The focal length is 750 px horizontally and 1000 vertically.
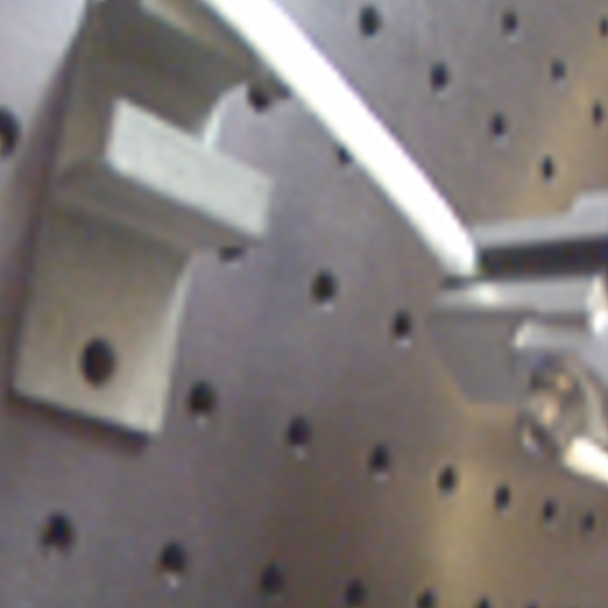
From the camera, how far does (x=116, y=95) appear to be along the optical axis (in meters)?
0.124

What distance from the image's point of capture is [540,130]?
20.7 cm

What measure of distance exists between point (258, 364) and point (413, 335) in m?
0.045

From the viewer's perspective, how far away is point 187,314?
0.465 ft

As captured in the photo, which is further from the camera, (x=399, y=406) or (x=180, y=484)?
(x=399, y=406)

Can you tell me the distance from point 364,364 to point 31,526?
79mm

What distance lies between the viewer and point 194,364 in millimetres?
143

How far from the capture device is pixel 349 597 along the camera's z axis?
0.581 feet

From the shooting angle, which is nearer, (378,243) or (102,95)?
(102,95)

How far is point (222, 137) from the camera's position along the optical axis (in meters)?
0.147

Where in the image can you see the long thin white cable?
[342,116]

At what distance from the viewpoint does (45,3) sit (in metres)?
0.123

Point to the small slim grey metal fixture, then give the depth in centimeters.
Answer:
(130,208), 11.9 centimeters

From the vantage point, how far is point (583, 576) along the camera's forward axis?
0.228m

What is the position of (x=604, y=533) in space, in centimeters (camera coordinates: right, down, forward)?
(10.2, 5.9, 23.5)

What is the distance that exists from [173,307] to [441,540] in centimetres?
9.0

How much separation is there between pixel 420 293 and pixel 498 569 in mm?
68

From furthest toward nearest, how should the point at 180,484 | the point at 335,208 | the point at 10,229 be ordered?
the point at 335,208 → the point at 180,484 → the point at 10,229

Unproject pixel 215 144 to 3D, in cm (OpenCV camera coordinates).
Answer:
(-1.8, -2.4, 14.6)
